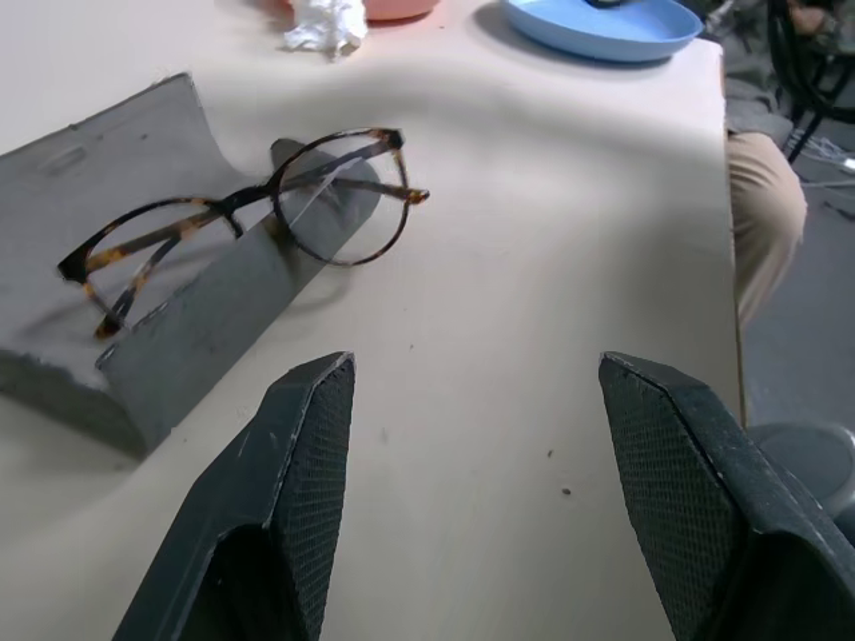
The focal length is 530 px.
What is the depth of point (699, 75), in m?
0.470
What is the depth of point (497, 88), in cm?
38.8
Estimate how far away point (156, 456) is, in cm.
15.8
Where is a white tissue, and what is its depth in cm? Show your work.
Position in the image: (330, 26)
Edge pixels: (291, 29), (366, 29)
Size in pixels = 366 - 291 = 75 px
Real size ~ 5.6 cm
Depth = focal length * real size / size in pixels = 530 * 5.6 / 75 = 39.6 cm
